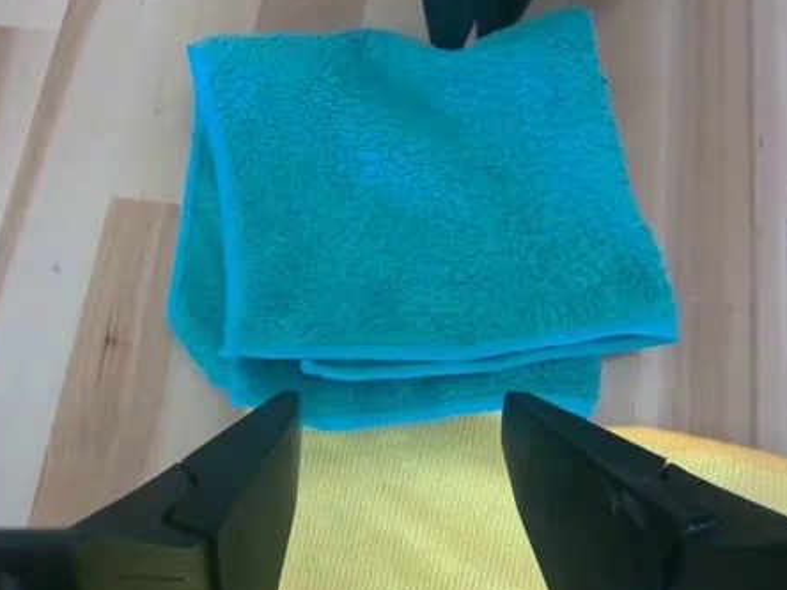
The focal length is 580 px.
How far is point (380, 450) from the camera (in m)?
0.207
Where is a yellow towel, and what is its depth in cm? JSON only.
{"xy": [410, 557], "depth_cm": 19.8}
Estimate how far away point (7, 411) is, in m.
0.216
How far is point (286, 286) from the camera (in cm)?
19.8
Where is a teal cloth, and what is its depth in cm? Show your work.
Location: (419, 257)
Endpoints: (181, 242), (635, 207)
Apparent size = √((635 − 181)² + (242 − 207)²) = 455 px
Real size ≈ 16.5 cm
Distance = focal length × real size / apparent size = 580 × 16.5 / 455 = 21.0 cm
